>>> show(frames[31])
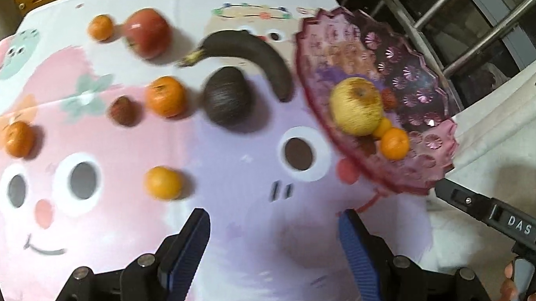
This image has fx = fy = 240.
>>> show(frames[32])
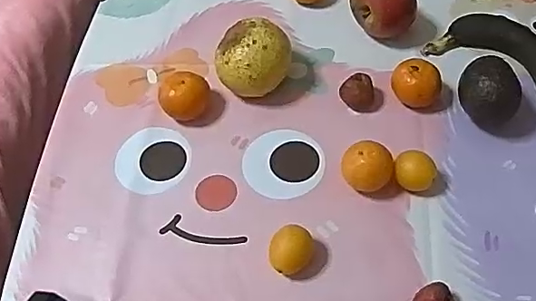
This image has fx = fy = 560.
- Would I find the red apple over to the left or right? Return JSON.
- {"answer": "right"}
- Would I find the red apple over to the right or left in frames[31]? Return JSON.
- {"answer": "left"}
